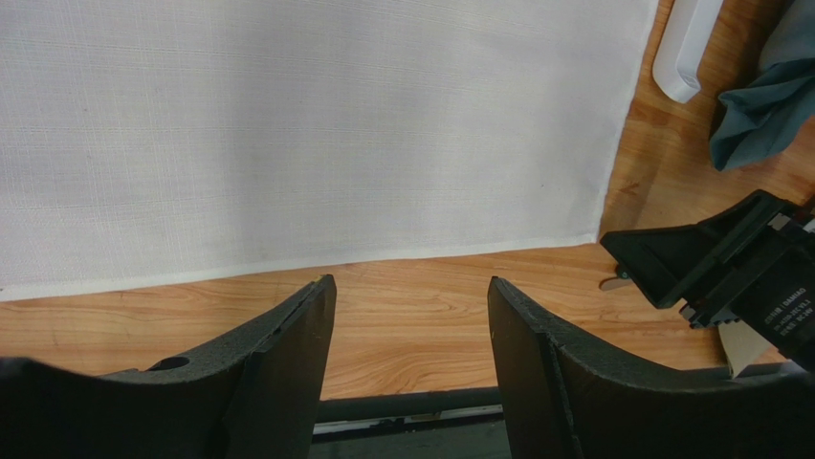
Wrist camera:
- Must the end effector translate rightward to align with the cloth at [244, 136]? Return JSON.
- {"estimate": false}
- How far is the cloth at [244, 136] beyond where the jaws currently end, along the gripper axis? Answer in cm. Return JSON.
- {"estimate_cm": 10.5}
